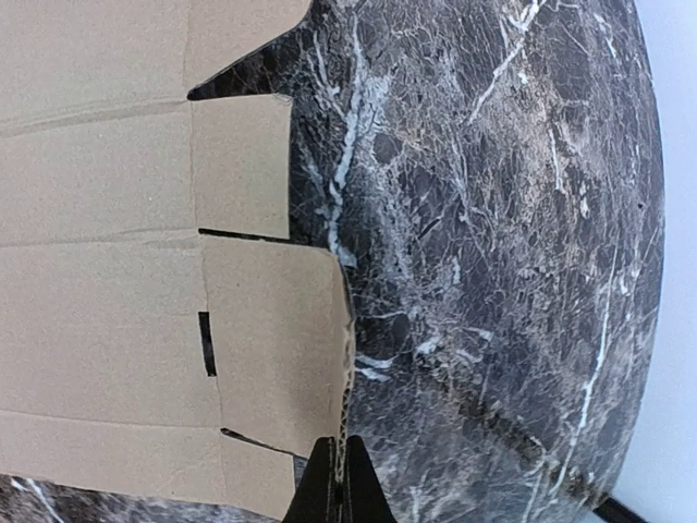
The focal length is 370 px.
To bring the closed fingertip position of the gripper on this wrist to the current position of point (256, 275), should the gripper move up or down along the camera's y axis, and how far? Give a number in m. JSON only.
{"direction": "up", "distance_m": 0.047}

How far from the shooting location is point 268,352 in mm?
136

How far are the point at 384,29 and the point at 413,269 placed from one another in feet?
0.433

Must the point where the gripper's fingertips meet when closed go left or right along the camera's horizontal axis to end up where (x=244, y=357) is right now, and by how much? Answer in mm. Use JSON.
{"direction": "left", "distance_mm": 37}

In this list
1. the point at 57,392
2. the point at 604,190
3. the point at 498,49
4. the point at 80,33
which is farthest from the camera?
the point at 604,190

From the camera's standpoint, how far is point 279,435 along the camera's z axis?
140mm

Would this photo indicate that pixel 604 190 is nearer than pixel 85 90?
No

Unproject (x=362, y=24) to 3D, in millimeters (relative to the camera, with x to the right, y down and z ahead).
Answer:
(12, -124, 168)

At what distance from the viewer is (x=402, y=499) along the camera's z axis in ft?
0.759

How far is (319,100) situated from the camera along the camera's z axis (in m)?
0.169

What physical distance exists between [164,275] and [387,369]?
130 millimetres

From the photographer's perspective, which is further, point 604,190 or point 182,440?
point 604,190

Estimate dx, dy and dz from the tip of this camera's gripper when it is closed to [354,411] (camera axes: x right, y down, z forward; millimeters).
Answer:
(9, 34, 110)

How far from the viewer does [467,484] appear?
25.1 centimetres

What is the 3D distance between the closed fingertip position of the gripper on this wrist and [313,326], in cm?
4.8

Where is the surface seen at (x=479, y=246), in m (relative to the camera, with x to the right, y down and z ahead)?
(0.084, -0.009, 0.212)

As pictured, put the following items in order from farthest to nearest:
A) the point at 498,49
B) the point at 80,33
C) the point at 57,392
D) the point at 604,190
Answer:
the point at 604,190 → the point at 498,49 → the point at 57,392 → the point at 80,33

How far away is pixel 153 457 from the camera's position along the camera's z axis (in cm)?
15.3

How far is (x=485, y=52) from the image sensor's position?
0.193 metres

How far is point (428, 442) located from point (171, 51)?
0.264 meters

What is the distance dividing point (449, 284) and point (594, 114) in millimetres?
191

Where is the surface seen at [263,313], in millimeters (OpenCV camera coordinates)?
(-27, 18, 134)

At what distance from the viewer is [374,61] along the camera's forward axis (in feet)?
0.570

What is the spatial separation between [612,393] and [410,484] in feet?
0.832

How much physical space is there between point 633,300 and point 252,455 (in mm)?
361

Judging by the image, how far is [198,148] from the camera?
0.133 metres

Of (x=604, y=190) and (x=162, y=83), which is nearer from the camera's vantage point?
(x=162, y=83)
